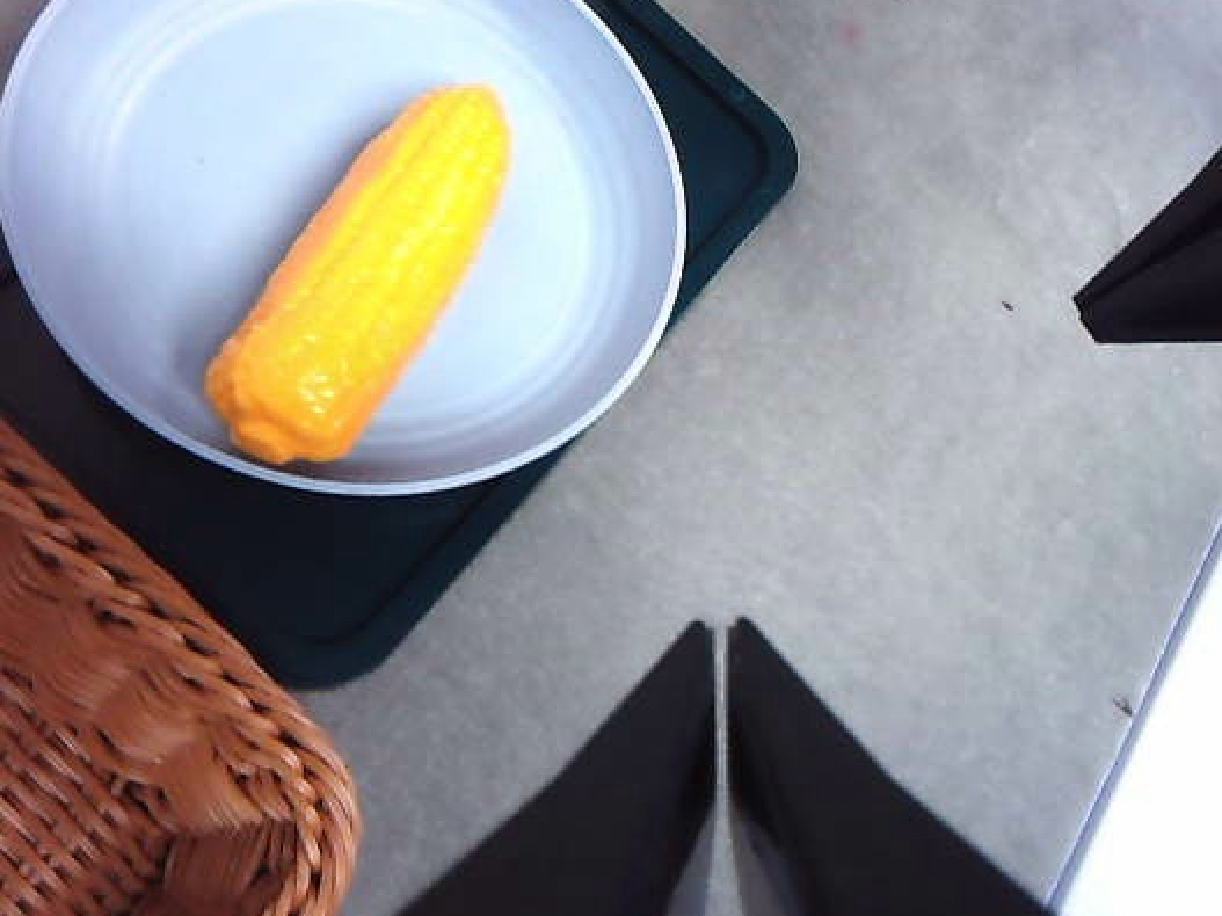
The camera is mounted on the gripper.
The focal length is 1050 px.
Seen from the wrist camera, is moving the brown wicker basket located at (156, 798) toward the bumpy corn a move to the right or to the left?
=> right
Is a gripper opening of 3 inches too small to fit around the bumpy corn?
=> no
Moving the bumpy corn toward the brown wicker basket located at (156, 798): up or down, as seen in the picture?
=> down
